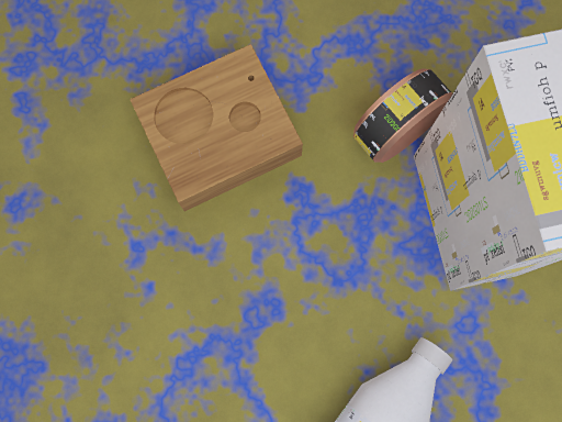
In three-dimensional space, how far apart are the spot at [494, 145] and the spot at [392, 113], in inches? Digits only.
5.3

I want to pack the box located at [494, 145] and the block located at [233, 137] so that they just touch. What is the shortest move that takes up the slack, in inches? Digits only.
3.9

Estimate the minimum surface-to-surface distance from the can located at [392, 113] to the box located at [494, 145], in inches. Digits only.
0.4

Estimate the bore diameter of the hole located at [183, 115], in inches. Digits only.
2.0

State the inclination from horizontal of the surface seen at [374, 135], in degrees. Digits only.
60

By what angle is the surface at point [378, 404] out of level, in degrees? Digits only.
31

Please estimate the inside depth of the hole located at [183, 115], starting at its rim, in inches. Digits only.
0.2

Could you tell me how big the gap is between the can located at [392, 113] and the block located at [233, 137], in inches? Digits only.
1.7

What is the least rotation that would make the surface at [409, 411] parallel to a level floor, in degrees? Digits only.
27

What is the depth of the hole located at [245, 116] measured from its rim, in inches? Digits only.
0.3

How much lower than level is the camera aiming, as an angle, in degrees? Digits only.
78

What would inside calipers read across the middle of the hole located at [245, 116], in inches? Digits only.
1.1

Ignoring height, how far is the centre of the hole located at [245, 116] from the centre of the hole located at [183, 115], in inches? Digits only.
2.1

